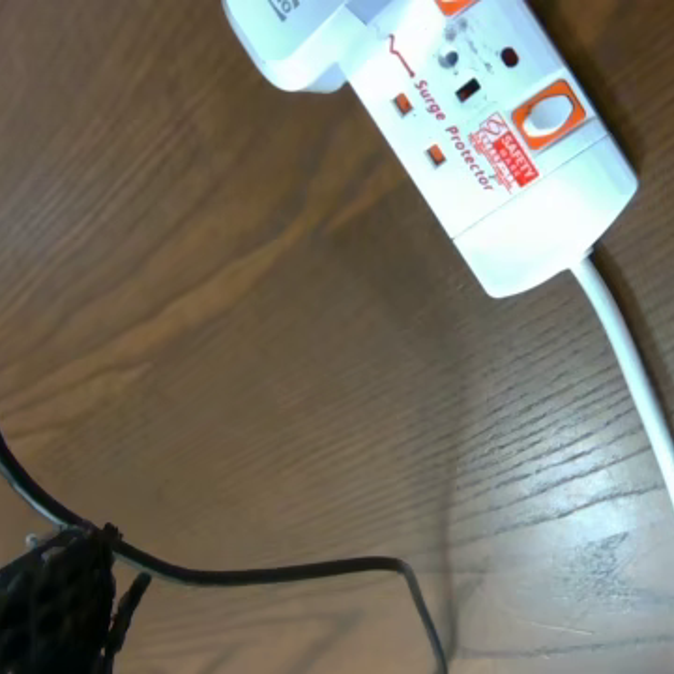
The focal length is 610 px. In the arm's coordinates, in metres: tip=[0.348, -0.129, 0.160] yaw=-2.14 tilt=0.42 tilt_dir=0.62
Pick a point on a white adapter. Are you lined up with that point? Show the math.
White adapter: pixel (457, 73)
Going straight down, the gripper lands at: (554, 316)
Error right in the image ~ -0.036 m
Error up in the image ~ 0.090 m
Image right, in the arm's axes = (cos(yaw), sin(yaw)) = (cos(-2.14), sin(-2.14)) = (-0.539, -0.842)
Image up, in the arm's axes = (-sin(yaw), cos(yaw)) = (0.842, -0.539)
Move = error right * image right + error up * image up = -0.036 * (-0.539, -0.842) + 0.090 * (0.842, -0.539) = (0.095, -0.018) m
Target = tip + move = (0.348, -0.129) + (0.095, -0.018) = (0.443, -0.147) m
Length of the move = sqrt(0.095**2 + (-0.018)**2) = 0.097 m
Lined up (within 0.02 m)? 0.097 >= 0.02, so no
